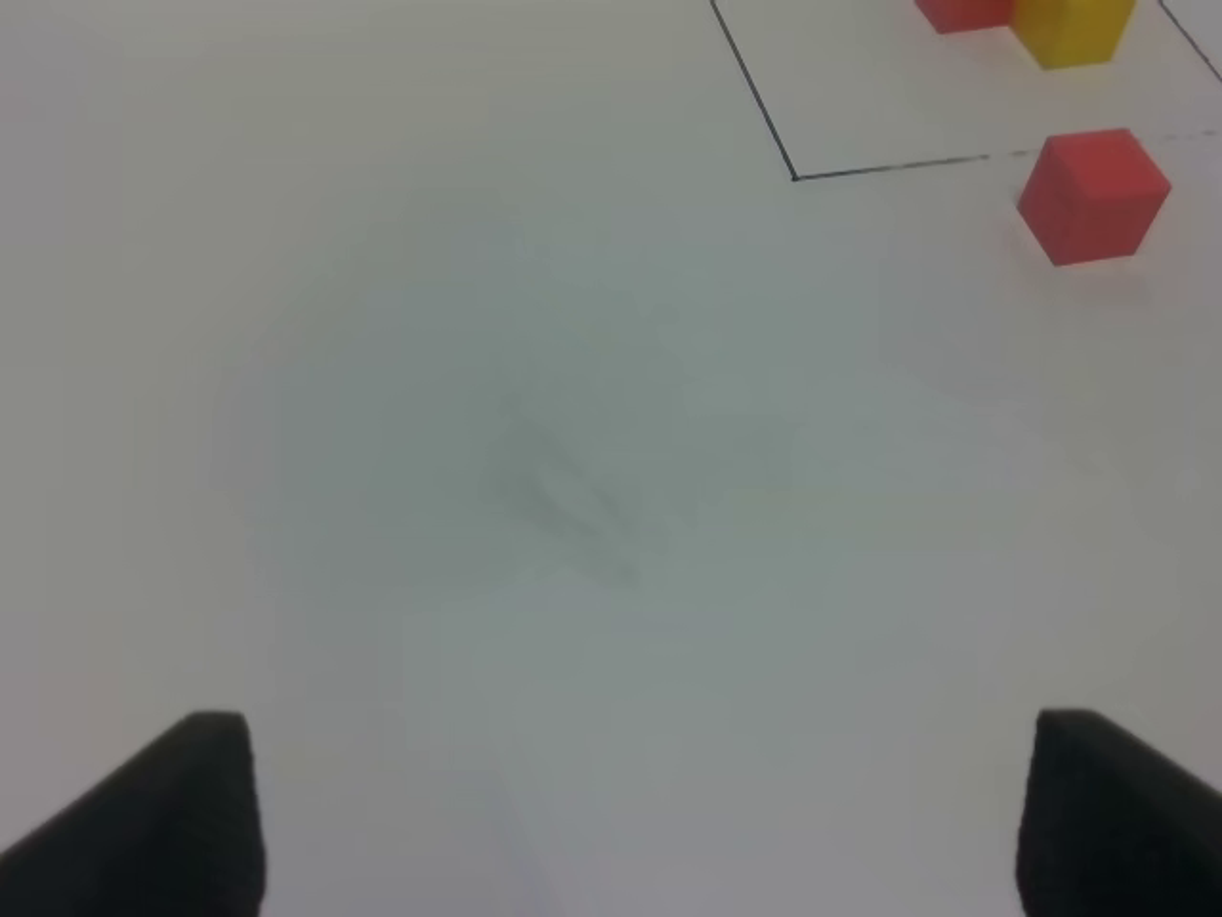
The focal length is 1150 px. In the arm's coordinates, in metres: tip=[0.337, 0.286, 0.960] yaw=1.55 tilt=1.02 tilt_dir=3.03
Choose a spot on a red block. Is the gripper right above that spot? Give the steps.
Red block: pixel (1095, 193)
Spot straight below the gripper: below the picture
Offset right in the picture ≈ 0.201 m
Offset up in the picture ≈ 0.284 m
Picture right, in the arm's axes = (cos(yaw), sin(yaw)) = (cos(1.55), sin(1.55)) = (0.021, 1.000)
Picture up, in the arm's axes = (-sin(yaw), cos(yaw)) = (-1.000, 0.021)
Move = offset right × picture right + offset up × picture up = 0.201 × (0.021, 1.000) + 0.284 × (-1.000, 0.021) = (-0.280, 0.207) m
Target = tip + move = (0.337, 0.286) + (-0.280, 0.207) = (0.057, 0.493) m
Length of the move = √((-0.280)² + 0.207²) = 0.348 m
Lined up (within 0.02 m)? 0.348 ≥ 0.02, so no
